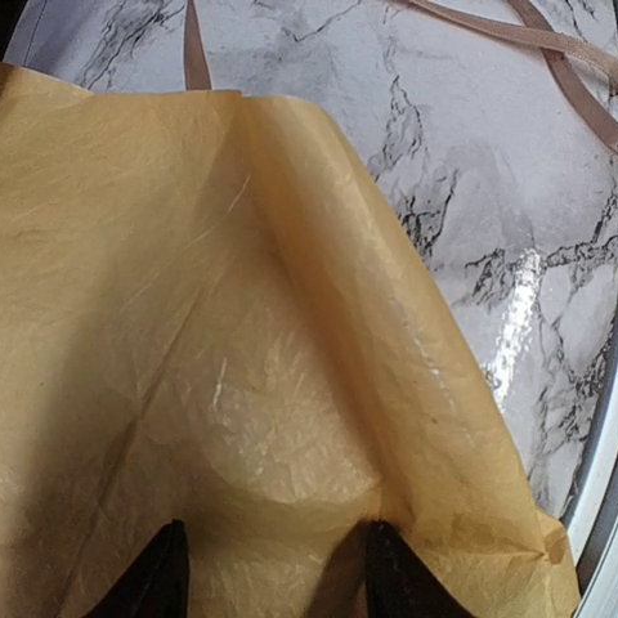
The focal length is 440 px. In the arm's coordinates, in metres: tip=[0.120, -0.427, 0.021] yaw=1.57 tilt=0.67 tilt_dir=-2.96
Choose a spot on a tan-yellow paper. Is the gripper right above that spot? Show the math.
Tan-yellow paper: at (139, 312)
Where the gripper would land: (276, 543)
Error right in the picture ≈ -0.036 m
Error up in the picture ≈ 0.058 m
Picture right, in the arm's axes = (cos(yaw), sin(yaw)) = (cos(1.57), sin(1.57)) = (0.001, 1.000)
Picture up, in the arm's axes = (-sin(yaw), cos(yaw)) = (-1.000, 0.001)
Move = error right · picture right + error up · picture up = -0.036 · (0.001, 1.000) + 0.058 · (-1.000, 0.001) = (-0.058, -0.036) m
New position = tip + move = (0.120, -0.427) + (-0.058, -0.036) = (0.062, -0.463) m
Distance to move = √((-0.058)² + (-0.036)²) = 0.068 m
Lined up (within 0.02 m)? 0.068 ≥ 0.02, so no
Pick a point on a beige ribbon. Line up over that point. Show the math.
Beige ribbon: at (537, 35)
Where the gripper would land: (276, 543)
Error right in the picture ≈ 0.101 m
Error up in the picture ≈ 0.160 m
Picture right, in the arm's axes = (cos(yaw), sin(yaw)) = (cos(1.57), sin(1.57)) = (0.001, 1.000)
Picture up, in the arm's axes = (-sin(yaw), cos(yaw)) = (-1.000, 0.001)
Move = error right · picture right + error up · picture up = 0.101 · (0.001, 1.000) + 0.160 · (-1.000, 0.001) = (-0.160, 0.101) m
New position = tip + move = (0.120, -0.427) + (-0.160, 0.101) = (-0.040, -0.326) m
Distance to move = √((-0.160)² + 0.101²) = 0.189 m
Lined up already (within 0.02 m)? 0.189 ≥ 0.02, so no
